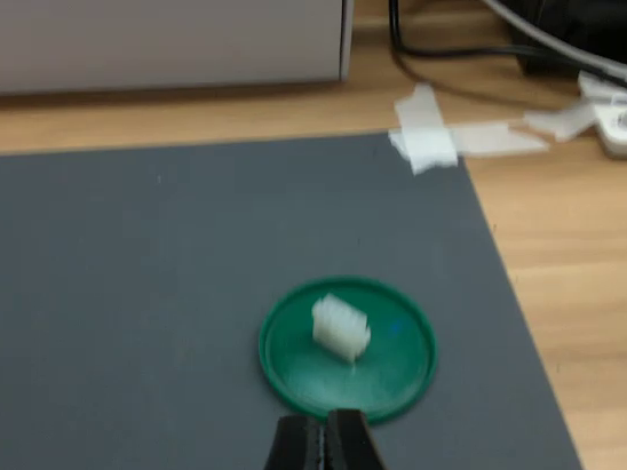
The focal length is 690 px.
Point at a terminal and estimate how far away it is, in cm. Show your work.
Location: (341, 326)
Edge pixels: (311, 311), (367, 344)
Apparent size = √((367 - 311)² + (344 - 311)²) = 65 px
True size ≈ 3.2 cm
Distance = focal length × true size / apparent size = 690 × 3.2 / 65 = 34.0 cm
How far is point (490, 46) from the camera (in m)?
0.549
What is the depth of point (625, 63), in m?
0.500
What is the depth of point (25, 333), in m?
0.368
